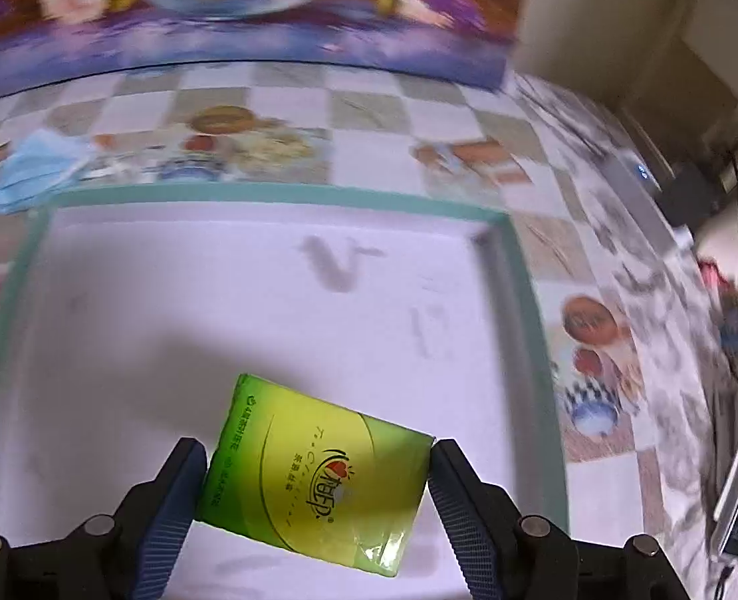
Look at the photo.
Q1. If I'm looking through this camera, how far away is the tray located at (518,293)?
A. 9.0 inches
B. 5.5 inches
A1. A. 9.0 inches

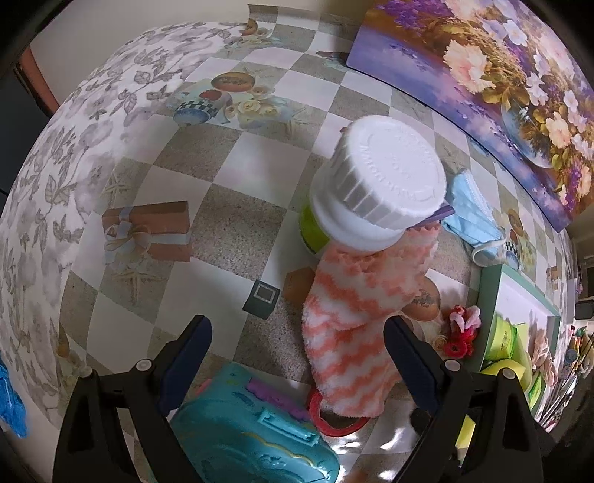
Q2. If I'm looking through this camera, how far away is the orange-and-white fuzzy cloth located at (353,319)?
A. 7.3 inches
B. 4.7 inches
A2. B. 4.7 inches

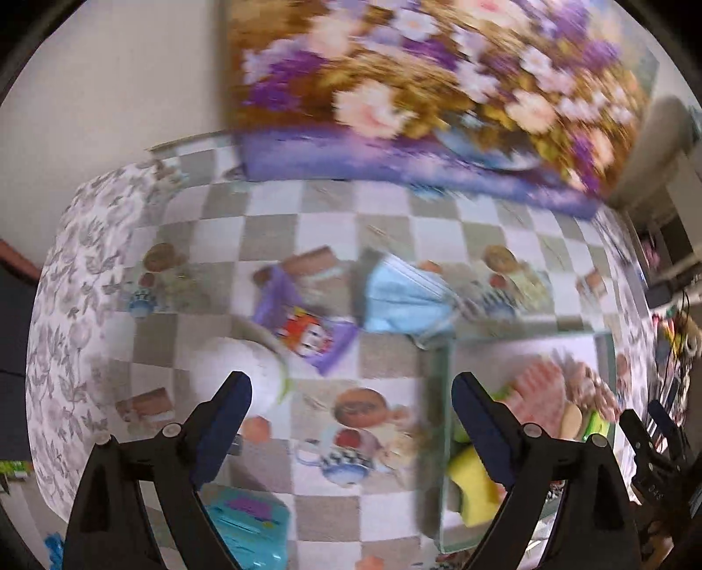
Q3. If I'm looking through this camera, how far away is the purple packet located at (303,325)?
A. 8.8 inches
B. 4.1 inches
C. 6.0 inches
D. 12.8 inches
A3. A. 8.8 inches

